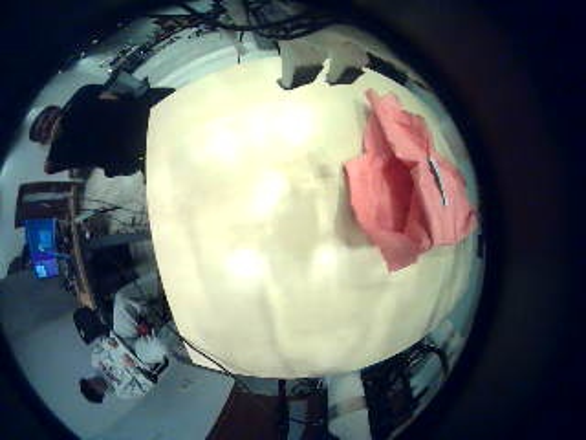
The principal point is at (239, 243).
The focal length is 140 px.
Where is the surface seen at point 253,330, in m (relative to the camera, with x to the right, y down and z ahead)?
(0.028, 0.169, 0.238)

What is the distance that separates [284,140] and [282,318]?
29.4 centimetres

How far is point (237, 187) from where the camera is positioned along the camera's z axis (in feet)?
0.68

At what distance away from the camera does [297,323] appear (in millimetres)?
210

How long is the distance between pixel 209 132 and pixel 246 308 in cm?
33.3

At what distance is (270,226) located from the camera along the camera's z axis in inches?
7.95

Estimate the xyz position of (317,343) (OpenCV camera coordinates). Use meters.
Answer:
(0.150, 0.192, 0.203)

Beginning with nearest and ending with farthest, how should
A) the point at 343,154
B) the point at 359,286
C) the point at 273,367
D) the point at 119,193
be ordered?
the point at 343,154 < the point at 359,286 < the point at 273,367 < the point at 119,193

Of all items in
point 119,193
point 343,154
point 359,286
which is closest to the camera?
point 343,154

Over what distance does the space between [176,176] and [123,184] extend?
1986mm

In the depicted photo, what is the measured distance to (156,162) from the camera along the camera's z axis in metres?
0.25

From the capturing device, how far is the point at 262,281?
0.716ft

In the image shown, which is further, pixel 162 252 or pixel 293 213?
pixel 162 252

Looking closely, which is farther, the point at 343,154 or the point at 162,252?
the point at 162,252

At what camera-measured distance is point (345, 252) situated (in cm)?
17.2

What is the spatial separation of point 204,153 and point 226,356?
44.5 centimetres

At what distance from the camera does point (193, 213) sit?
24.0 cm

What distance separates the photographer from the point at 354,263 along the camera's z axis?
0.555ft

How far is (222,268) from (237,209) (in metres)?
0.10

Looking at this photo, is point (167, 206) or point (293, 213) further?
point (167, 206)

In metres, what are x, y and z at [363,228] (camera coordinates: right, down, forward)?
(0.164, -0.021, 0.141)

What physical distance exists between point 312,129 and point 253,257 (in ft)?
0.75

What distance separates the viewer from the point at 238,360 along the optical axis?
26.5 cm
